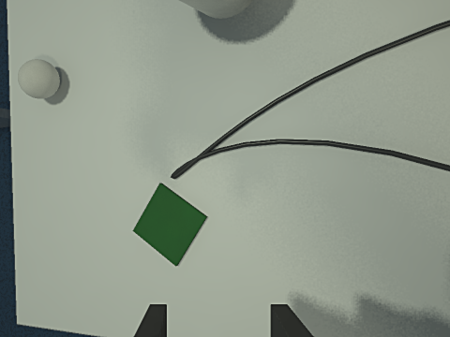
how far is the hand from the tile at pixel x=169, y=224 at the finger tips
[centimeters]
about 17.9 cm
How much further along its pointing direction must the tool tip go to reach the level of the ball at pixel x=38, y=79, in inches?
about 7.9 in
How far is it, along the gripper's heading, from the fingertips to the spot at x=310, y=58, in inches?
about 5.2 in
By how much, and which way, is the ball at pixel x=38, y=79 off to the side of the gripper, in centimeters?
16.4 cm to the left
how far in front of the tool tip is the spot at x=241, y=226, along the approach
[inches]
about 6.0 in
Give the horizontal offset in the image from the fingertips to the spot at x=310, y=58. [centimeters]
8.1 cm to the right
